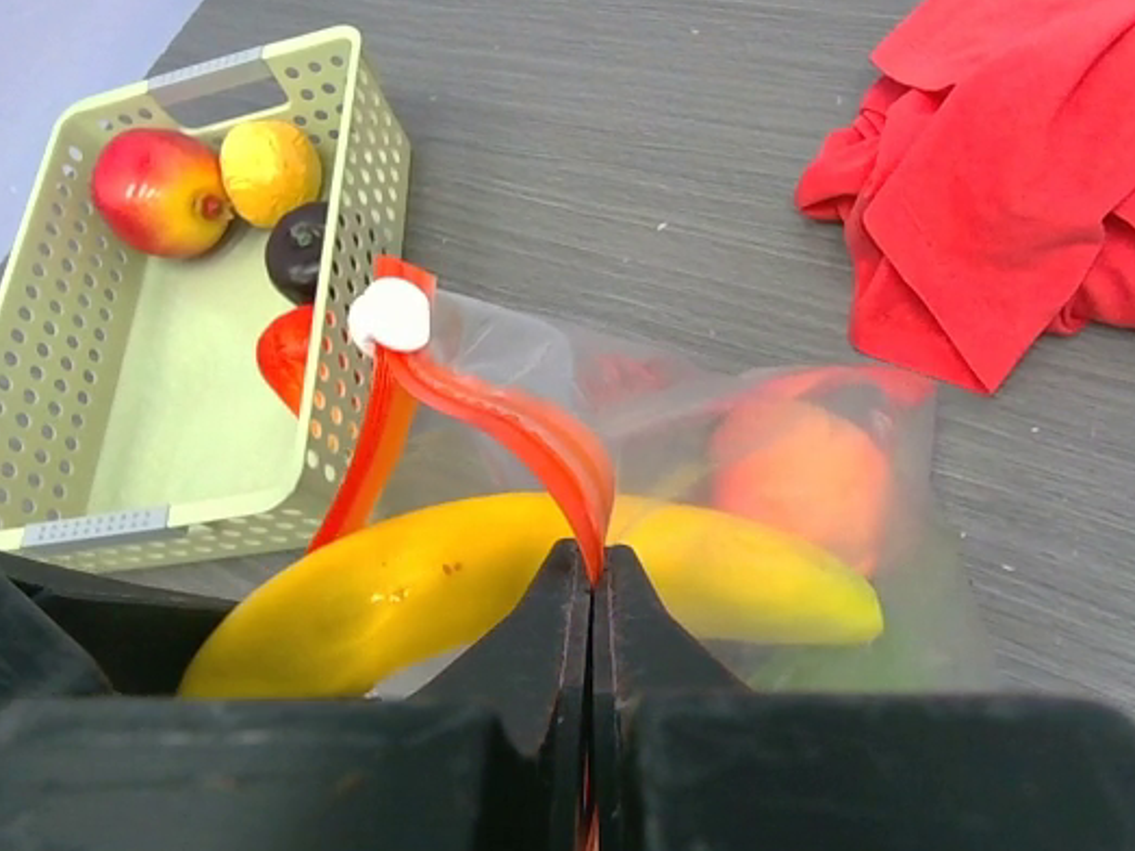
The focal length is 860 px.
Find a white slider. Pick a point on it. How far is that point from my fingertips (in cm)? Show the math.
Where the fingertips would meet: pixel (592, 561), depth ≈ 14.9 cm
White slider: pixel (387, 318), depth ≈ 17.2 cm
Forward = object depth - fingertip depth = 17.2 - 14.9 = 2.3 cm
Right of the fingertips ≈ -4.2 cm
Down from the fingertips ≈ -4.6 cm
Distance = √(forward² + right² + down²) = √(2.3² + (-4.2)² + (-4.6)²) = 6.6 cm
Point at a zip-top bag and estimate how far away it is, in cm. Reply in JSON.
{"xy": [910, 504], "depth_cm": 36.3}
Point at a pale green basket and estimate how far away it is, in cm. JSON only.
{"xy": [53, 498], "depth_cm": 47.0}
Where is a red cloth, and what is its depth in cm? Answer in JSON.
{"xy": [1094, 146], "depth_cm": 31.9}
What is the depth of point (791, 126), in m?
0.47
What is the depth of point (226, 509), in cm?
36.0
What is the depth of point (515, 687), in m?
0.09
